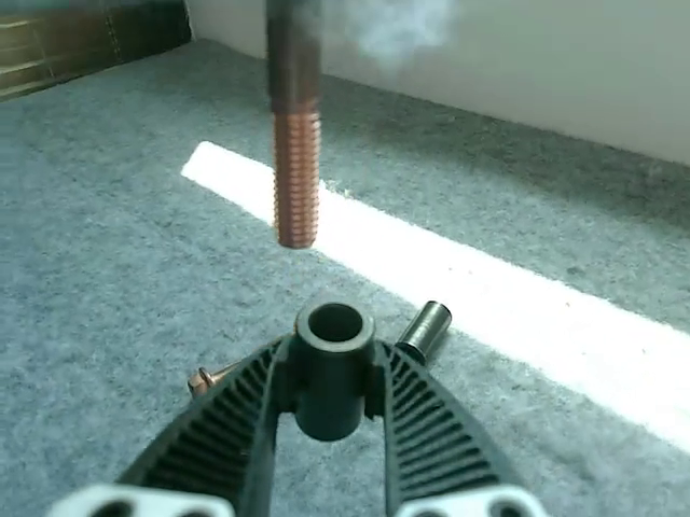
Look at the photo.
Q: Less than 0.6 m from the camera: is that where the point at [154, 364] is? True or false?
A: True
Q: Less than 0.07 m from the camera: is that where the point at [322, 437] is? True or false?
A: False
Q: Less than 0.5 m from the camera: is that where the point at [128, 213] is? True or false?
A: True
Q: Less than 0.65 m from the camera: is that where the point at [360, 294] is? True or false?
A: True
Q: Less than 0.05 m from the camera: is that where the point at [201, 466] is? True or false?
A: False
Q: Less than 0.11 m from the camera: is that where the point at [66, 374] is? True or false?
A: False
